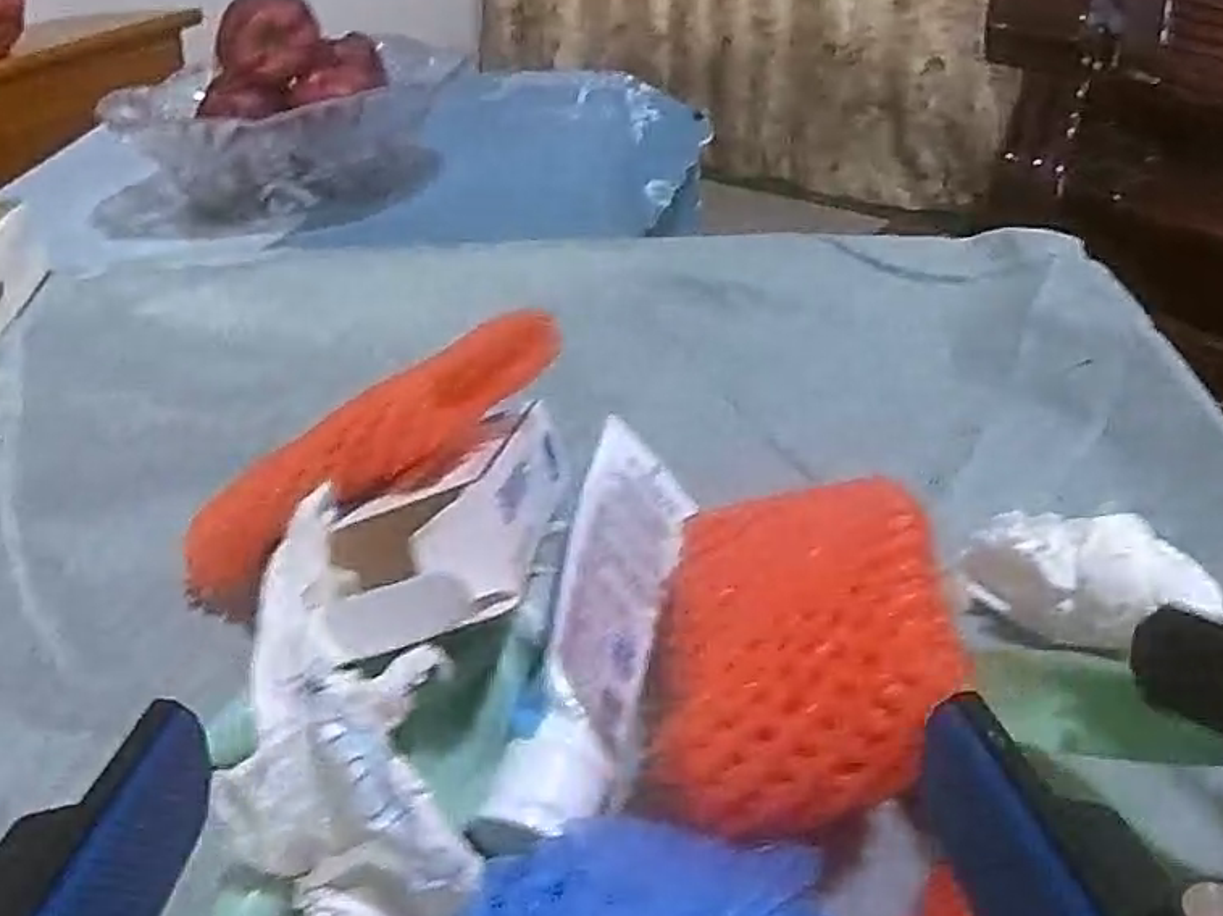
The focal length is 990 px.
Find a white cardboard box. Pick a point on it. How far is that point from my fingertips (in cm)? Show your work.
Where the fingertips would meet: at (563, 688), depth ≈ 13.1 cm
White cardboard box: at (433, 560), depth ≈ 22.1 cm
Ahead = object depth - fingertip depth = 22.1 - 13.1 = 9.0 cm
Right of the fingertips ≈ -3.0 cm
Down from the fingertips ≈ -0.6 cm
Straight-line distance = √(ahead² + right² + down²) = √(9.0² + (-3.0)² + (-0.6)²) = 9.5 cm
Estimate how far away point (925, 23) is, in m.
1.897
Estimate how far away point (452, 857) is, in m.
0.166
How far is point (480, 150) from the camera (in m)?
0.763
